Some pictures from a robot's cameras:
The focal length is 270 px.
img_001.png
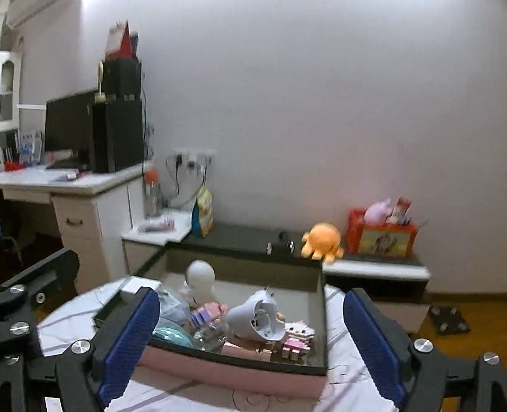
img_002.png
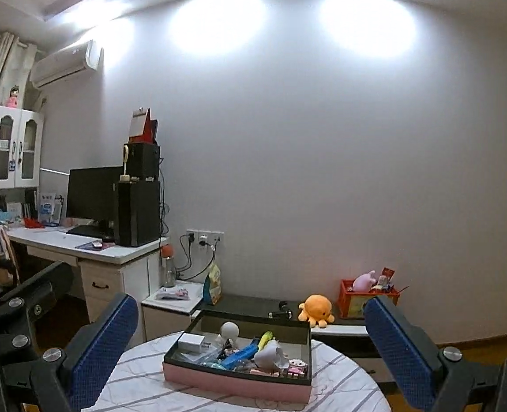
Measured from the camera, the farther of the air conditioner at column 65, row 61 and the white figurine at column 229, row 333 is the air conditioner.
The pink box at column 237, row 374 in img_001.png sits 0.8 ft from the camera.
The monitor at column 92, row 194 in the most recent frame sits 5.3 ft from the camera.
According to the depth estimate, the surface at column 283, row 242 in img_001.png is 4.2 ft from the camera.
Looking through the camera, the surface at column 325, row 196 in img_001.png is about 4.5 ft away.
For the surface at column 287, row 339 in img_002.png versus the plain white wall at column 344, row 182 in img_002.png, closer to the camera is the surface at column 287, row 339 in img_002.png.
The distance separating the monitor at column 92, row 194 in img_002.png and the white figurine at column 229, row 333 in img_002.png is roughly 5.0 ft.
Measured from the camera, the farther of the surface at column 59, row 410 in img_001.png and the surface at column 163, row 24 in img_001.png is the surface at column 163, row 24 in img_001.png.
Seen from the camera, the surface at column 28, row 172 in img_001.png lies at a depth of 4.3 ft.
